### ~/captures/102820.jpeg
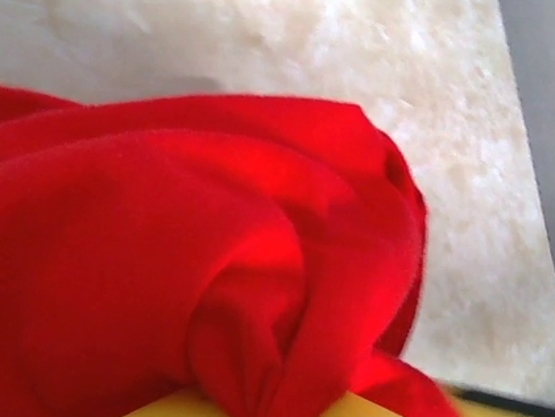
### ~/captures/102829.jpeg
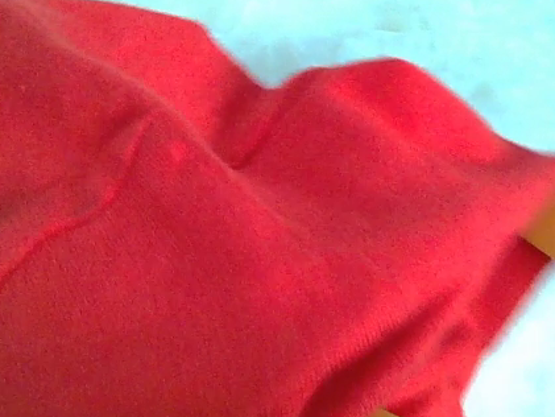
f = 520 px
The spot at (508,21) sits 42cm from the camera.
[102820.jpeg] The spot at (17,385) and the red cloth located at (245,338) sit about 5cm from each other.
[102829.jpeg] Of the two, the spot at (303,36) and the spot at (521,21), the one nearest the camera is the spot at (303,36).
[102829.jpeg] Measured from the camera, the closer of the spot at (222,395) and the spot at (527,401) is the spot at (222,395).
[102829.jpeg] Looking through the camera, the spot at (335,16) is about 33cm away.
